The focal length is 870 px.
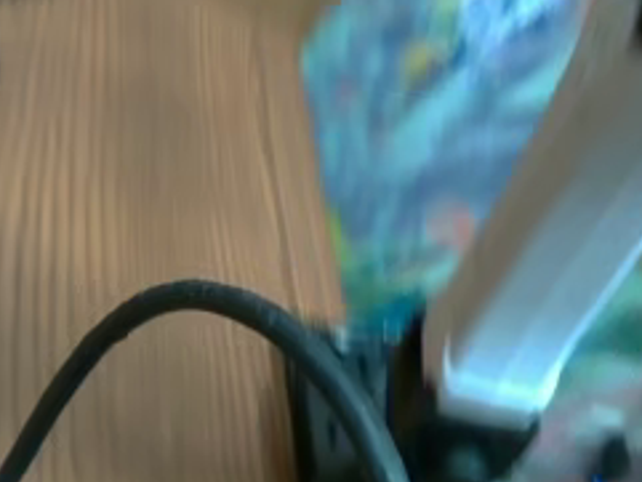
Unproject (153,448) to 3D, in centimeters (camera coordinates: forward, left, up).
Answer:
(48.6, 9.2, -11.6)

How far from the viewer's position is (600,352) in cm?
137.5

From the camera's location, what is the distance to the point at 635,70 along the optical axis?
0.274 meters

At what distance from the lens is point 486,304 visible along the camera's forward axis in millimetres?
349

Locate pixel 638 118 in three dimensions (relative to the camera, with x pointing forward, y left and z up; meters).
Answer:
(0.283, -0.106, 0.041)

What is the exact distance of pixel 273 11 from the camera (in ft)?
2.806

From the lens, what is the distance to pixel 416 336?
41.9 centimetres

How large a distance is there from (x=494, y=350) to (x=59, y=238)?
30.6 centimetres

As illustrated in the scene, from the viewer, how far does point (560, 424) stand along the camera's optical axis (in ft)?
4.960

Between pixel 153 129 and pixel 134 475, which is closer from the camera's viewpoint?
pixel 134 475

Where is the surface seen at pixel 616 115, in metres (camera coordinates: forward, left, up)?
(0.286, -0.100, 0.042)

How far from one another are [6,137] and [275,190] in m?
0.200

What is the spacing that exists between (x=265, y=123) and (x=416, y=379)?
397mm

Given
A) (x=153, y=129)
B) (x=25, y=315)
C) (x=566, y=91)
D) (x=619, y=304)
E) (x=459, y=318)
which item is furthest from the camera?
(x=619, y=304)

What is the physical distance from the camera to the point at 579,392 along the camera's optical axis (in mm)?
1449

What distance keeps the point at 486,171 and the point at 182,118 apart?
1.559 feet

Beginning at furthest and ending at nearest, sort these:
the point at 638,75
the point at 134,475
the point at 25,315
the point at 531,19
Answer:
the point at 531,19
the point at 25,315
the point at 134,475
the point at 638,75

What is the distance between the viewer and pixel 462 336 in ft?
1.192

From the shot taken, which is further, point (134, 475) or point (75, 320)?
point (75, 320)

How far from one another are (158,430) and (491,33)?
23.67 inches

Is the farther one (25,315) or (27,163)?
(27,163)

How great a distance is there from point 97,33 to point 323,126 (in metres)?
0.329

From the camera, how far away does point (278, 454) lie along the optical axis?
1.729 ft
